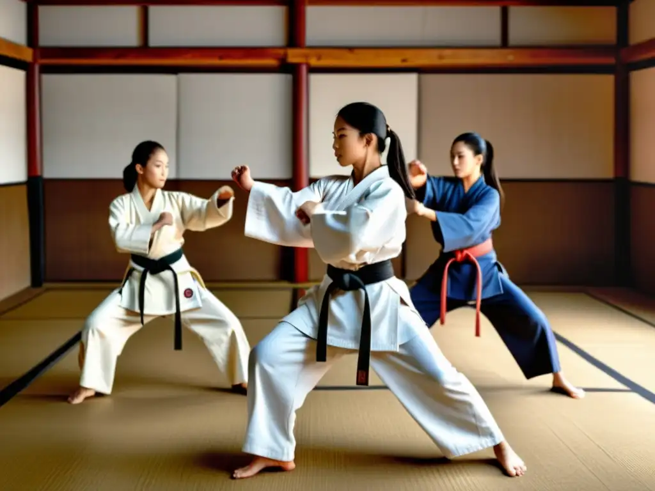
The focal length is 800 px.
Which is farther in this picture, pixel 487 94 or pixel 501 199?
pixel 487 94

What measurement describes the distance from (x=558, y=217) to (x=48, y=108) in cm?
438

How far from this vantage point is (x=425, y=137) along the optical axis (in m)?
6.71

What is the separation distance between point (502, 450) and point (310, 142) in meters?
4.45

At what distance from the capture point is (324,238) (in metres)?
2.47

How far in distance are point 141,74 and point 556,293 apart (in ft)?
12.6

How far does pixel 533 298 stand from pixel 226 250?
8.49ft

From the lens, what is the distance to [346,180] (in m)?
2.71

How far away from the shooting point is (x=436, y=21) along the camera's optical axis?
665 cm

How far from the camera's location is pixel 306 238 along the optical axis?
2643mm

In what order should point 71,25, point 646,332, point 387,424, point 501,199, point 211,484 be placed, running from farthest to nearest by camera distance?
point 71,25, point 646,332, point 501,199, point 387,424, point 211,484

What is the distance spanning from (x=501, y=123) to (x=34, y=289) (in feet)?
13.4

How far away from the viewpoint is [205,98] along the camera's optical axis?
22.0 ft

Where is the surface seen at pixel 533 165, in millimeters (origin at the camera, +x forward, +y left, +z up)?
(6727, -1728, 669)

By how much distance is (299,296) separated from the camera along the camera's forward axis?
20.2 ft

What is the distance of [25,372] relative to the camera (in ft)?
12.8

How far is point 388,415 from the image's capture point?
3238mm

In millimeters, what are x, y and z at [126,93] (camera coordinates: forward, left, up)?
(6688, 1675, 1274)

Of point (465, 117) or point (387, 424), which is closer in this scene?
point (387, 424)

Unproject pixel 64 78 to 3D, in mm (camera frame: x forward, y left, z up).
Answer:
(6684, 2192, 1391)

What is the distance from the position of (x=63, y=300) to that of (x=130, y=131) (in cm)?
161

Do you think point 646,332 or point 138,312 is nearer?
point 138,312

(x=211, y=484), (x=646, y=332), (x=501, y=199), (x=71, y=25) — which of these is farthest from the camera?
(x=71, y=25)
